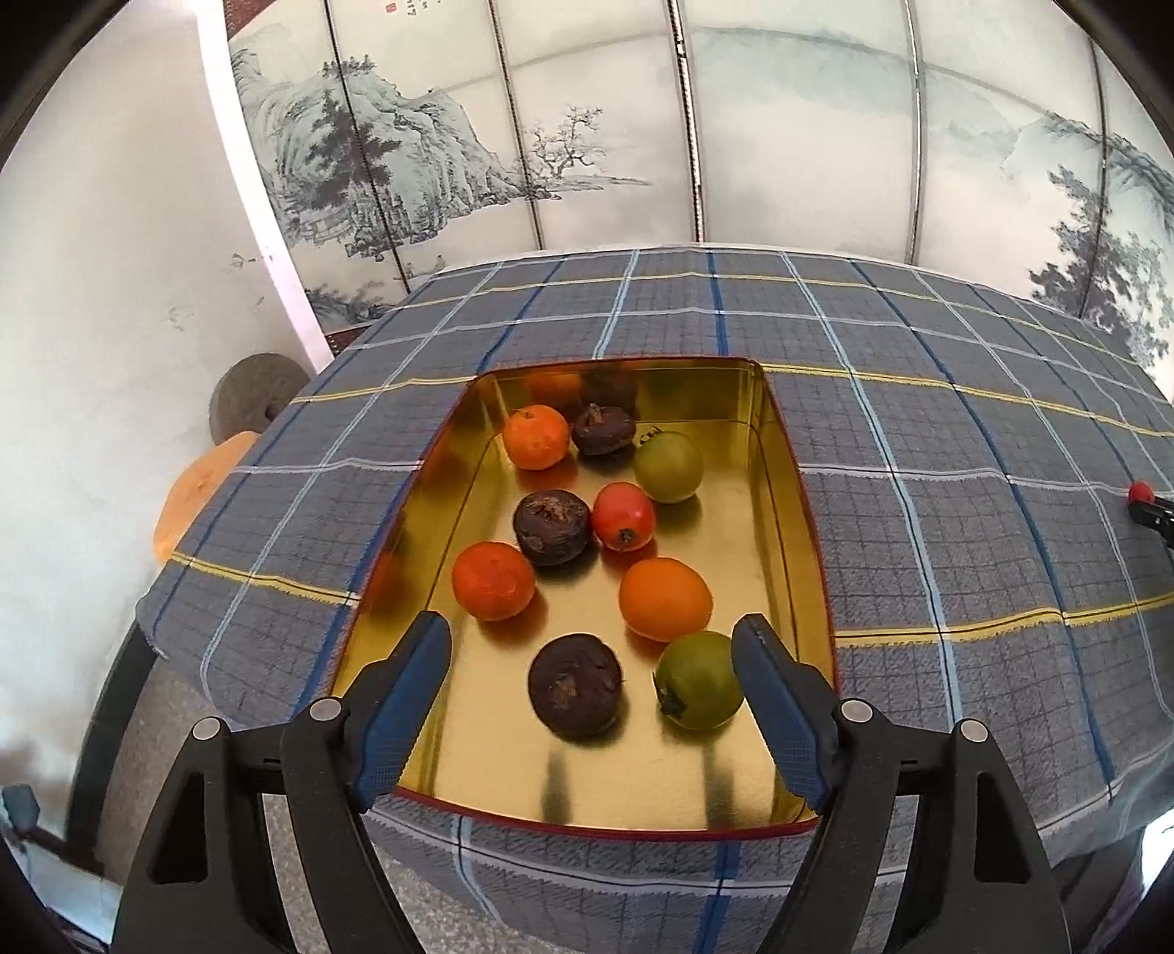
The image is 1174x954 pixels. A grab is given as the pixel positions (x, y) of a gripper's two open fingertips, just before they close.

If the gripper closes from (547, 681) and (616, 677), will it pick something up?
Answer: No

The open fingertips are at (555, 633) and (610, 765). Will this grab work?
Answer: Yes

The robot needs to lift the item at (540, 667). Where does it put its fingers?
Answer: [[513, 727], [645, 661]]

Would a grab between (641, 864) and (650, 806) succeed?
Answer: Yes

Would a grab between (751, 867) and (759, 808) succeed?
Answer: No

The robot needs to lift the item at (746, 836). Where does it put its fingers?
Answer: [[583, 867], [591, 797]]

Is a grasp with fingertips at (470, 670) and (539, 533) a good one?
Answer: Yes

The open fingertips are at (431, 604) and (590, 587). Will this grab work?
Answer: No

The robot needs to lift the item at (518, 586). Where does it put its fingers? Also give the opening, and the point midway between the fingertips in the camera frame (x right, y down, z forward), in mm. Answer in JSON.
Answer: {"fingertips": [[470, 659], [525, 539]], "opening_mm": 70, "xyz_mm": [-42, 46, 208]}

